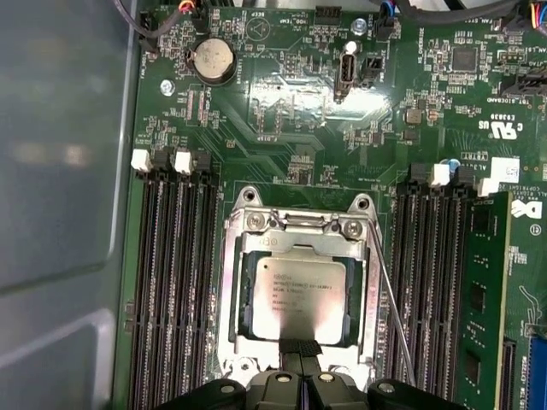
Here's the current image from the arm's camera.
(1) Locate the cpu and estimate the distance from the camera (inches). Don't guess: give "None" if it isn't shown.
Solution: [301, 295], 6 in
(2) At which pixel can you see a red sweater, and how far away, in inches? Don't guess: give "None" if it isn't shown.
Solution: None
